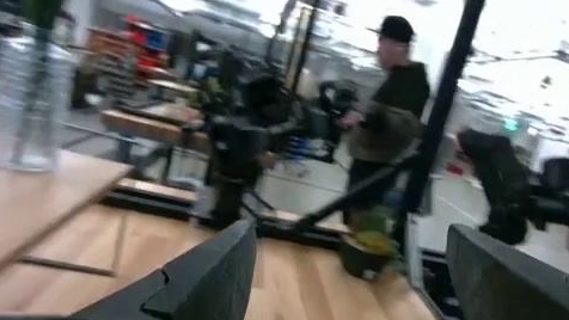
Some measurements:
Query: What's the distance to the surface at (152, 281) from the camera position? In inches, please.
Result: It's roughly 2.8 inches from the lens.
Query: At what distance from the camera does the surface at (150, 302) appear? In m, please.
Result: About 0.063 meters from the camera.
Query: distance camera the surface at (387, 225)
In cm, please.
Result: The camera is 75.5 centimeters from the surface at (387, 225).
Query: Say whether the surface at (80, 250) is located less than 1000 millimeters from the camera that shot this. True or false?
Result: true
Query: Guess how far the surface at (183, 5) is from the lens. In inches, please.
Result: It's 166.2 inches away.
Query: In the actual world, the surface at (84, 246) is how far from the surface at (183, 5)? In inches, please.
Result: About 161.5 inches, straight-line.
